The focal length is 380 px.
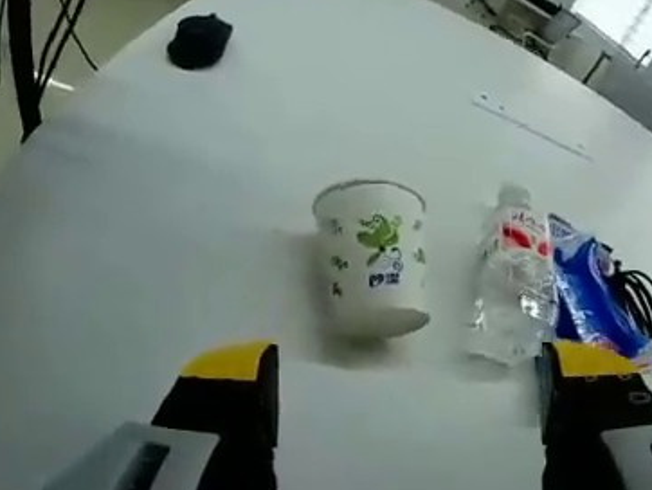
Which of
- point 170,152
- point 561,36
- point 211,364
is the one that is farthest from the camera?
point 561,36

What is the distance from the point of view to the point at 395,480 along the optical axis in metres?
0.18

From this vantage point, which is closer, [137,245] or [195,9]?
[137,245]

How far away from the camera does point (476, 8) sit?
272.1cm

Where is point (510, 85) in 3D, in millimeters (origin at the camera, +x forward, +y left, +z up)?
(630, -355, 308)

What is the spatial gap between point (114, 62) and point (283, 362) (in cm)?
32.6

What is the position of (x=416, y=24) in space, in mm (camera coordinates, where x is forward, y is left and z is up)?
(674, -175, 455)

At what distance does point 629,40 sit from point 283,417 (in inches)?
164.24

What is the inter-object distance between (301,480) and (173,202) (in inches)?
7.49

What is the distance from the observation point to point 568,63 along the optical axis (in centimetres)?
273.0

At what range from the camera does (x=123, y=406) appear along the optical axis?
0.549 feet

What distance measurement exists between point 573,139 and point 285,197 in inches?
23.33

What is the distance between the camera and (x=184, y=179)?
0.27 meters

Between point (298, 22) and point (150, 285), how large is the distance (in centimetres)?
44.7

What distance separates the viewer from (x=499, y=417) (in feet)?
0.72

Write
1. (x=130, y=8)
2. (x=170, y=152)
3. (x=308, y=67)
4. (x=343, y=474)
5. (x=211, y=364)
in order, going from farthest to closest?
(x=130, y=8) → (x=308, y=67) → (x=170, y=152) → (x=343, y=474) → (x=211, y=364)

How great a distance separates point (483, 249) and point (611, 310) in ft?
0.44

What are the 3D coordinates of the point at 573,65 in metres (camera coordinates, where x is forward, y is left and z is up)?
(2.725, -2.302, 1.655)

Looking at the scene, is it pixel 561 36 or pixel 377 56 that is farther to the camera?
pixel 561 36

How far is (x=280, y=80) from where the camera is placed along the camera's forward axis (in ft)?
1.24

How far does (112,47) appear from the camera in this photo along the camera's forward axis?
1.48 meters

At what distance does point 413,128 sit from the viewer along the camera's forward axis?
40.3cm

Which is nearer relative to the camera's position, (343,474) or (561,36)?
(343,474)
